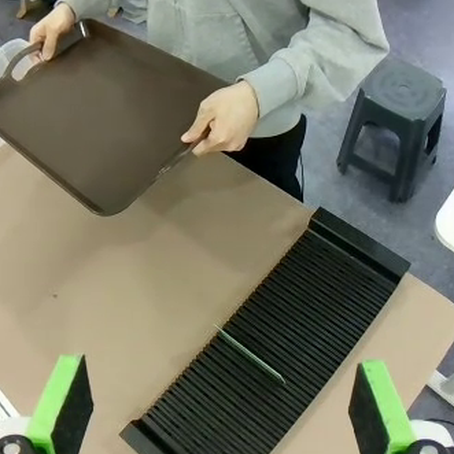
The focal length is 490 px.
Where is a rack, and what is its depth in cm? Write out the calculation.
Location: (310, 303)
Endpoints: (228, 320), (315, 397)
Size in pixels = sqrt((315 - 228)^2 + (397 - 320)^2) = 116 px
Physical size ≈ 17.7 cm
Depth = focal length * physical size / size in pixels = 490 * 17.7 / 116 = 74.8 cm
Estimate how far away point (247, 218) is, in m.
0.85
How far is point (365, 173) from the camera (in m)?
1.90
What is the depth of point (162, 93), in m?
0.79
